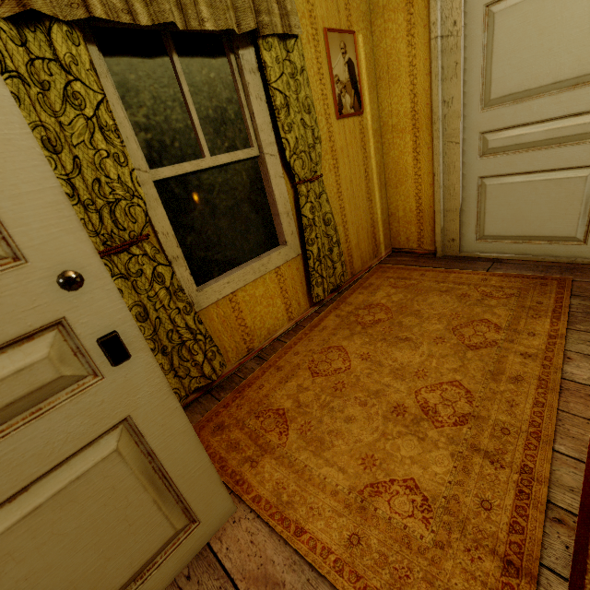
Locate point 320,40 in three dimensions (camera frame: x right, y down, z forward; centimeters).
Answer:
(20, -202, 234)

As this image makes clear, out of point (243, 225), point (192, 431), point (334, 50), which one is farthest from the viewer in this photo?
point (334, 50)

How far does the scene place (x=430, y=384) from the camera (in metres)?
1.71

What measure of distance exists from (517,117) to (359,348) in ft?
7.42

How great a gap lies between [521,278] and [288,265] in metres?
1.95

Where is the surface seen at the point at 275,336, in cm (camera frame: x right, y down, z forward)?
(-17, 36, 251)

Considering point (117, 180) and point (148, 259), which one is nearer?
point (117, 180)

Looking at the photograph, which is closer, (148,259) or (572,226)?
(148,259)

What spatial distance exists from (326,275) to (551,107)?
2106 millimetres

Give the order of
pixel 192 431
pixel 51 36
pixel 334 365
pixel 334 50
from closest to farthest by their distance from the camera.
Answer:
pixel 192 431, pixel 51 36, pixel 334 365, pixel 334 50

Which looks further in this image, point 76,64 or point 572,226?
point 572,226

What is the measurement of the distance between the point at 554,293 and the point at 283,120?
2.35m

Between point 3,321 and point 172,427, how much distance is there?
0.59 metres

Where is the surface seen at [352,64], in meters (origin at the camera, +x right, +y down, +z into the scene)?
(0.51, -2.06, 2.63)

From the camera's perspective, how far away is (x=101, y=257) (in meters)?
1.46

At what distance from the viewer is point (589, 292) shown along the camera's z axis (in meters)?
2.13

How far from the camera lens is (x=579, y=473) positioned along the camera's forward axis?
3.85 ft

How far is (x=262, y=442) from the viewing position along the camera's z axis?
1.62 m

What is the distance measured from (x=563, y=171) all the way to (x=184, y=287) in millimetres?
3026

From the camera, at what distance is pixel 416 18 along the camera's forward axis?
2.49 metres

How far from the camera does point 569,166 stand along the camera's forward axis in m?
2.30

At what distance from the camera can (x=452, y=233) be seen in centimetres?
308

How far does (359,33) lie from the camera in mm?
2645
